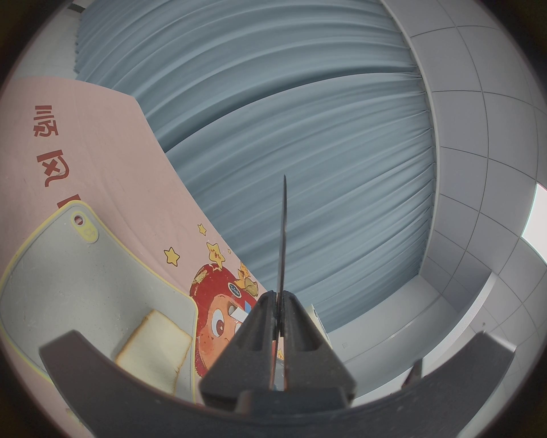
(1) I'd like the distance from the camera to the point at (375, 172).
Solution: about 99.0 centimetres
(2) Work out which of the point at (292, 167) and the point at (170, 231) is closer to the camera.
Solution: the point at (170, 231)
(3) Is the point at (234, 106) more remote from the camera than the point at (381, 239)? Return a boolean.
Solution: false
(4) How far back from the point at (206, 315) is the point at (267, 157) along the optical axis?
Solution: about 60.7 centimetres
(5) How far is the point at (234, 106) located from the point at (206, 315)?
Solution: about 93.4 centimetres
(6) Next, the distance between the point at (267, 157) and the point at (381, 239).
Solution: about 139.2 centimetres
